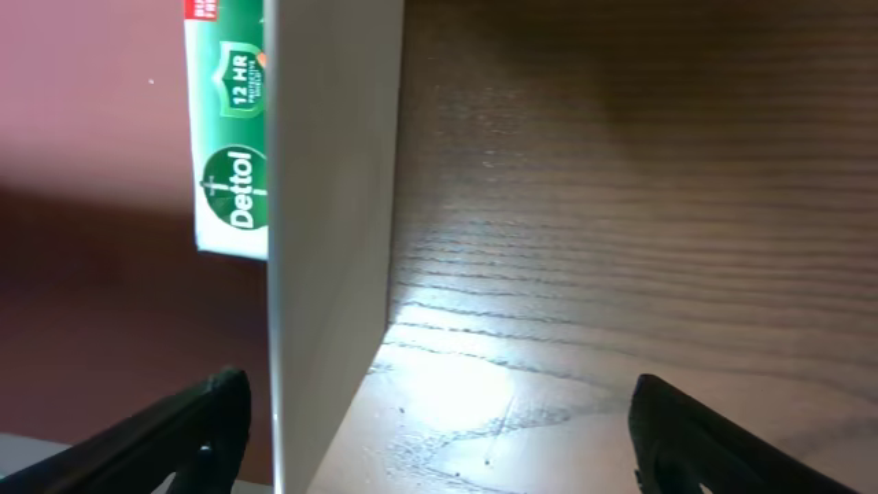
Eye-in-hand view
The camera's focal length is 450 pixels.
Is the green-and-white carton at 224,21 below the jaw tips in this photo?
no
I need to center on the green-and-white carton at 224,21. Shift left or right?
left
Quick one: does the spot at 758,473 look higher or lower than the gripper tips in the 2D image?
lower
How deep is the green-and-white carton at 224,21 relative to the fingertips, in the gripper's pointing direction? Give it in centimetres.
5.7 centimetres
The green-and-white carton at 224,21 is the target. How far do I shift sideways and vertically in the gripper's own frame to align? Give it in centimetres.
5.5 centimetres to the left, 7.6 centimetres up
